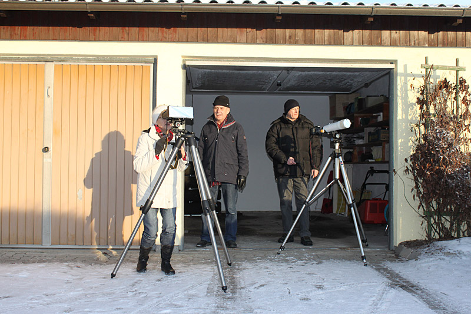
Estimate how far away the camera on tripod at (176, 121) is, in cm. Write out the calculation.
Edges: (161, 116), (193, 116)
Physical span ~ 24.4 cm
Span in pixels = 193 - 161 = 32 px
Focal length ~ 410 px
Distance from the camera = focal length * physical span / span in pixels = 410 * 24.4 / 32 = 312.6 cm
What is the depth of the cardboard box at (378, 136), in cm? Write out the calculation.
Edges: (367, 136), (389, 134)
Physical span ~ 36.9 cm
Span in pixels = sqrt((389 - 367)**2 + (136 - 134)**2) = 22 px
Distance from the camera = focal length * physical span / span in pixels = 410 * 36.9 / 22 = 687.7 cm
